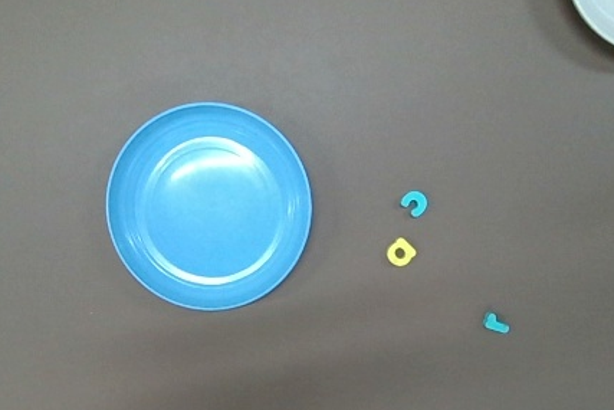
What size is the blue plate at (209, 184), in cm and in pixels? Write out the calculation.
Actual size ≈ 19.8 cm
Opposite edges: (209, 104), (209, 310)
Size in pixels = 310 − 104 = 206 px
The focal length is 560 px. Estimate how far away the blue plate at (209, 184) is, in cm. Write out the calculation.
Distance = focal length × actual size / size in pixels = 560 × 19.8 / 206 = 53.8 cm
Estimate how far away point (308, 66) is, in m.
0.53
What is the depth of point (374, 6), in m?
0.52
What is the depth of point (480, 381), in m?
0.59
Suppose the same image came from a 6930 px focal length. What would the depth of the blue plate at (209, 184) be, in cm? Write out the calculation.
Distance = focal length × actual size / size in pixels = 6930 × 19.8 / 206 = 666.1 cm
